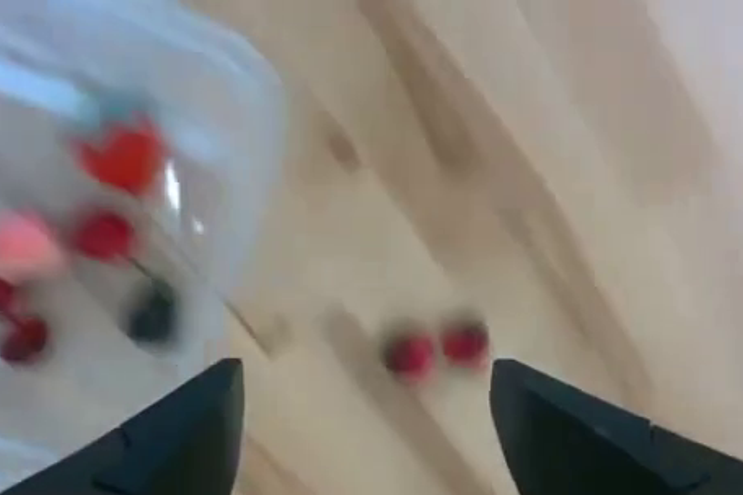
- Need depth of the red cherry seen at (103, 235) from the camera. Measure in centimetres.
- about 22.6 cm
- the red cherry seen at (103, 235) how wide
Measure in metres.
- about 0.025 m
